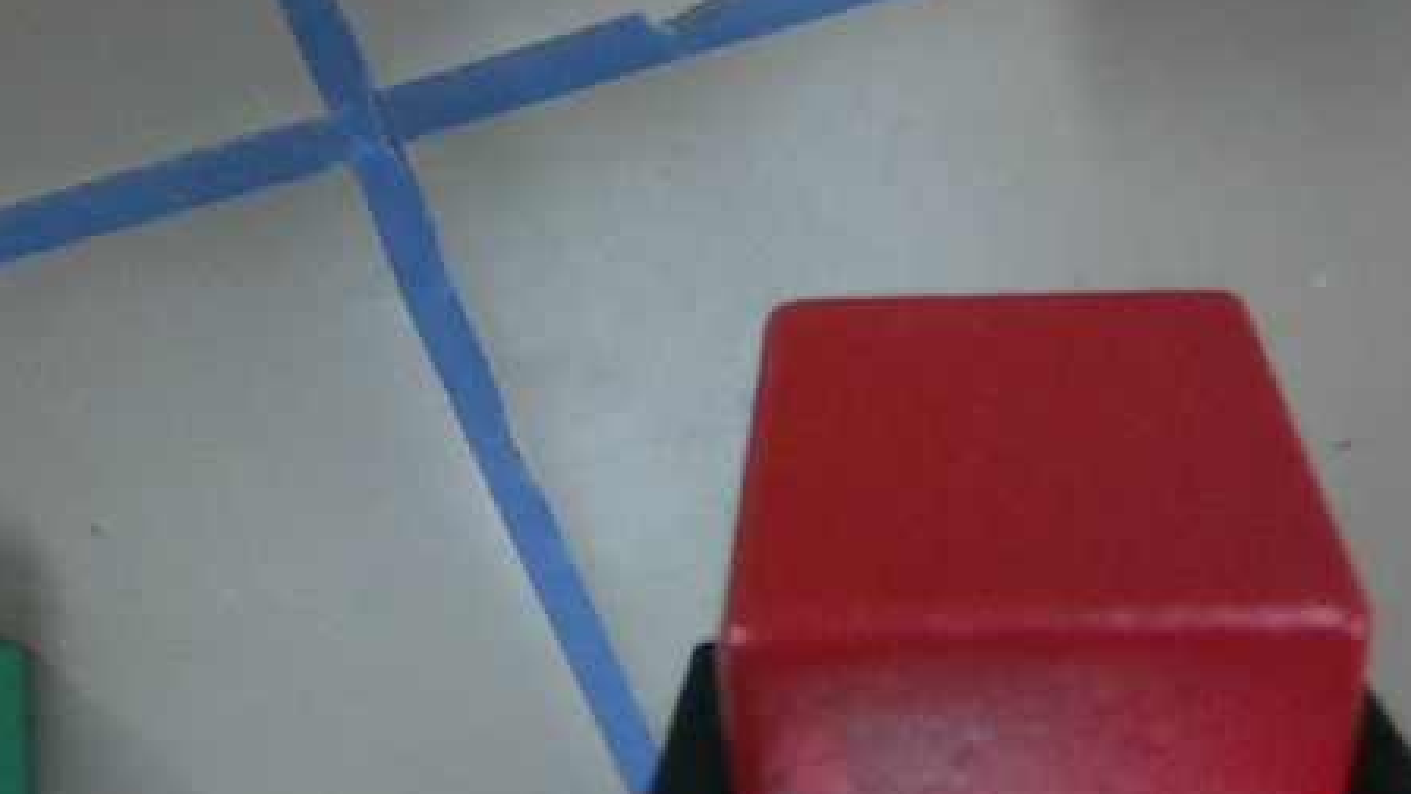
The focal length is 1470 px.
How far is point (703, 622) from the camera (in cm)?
29.3
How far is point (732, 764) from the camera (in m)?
0.118
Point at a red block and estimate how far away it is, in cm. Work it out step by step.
Pixel: (1047, 619)
Opposite edges: (729, 617), (1365, 617)
Apparent span = 1365 - 729 = 636 px
Physical span ≈ 4.8 cm
Depth = focal length · physical span / apparent span = 1470 · 4.8 / 636 = 11.1 cm
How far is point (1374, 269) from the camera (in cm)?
25.9
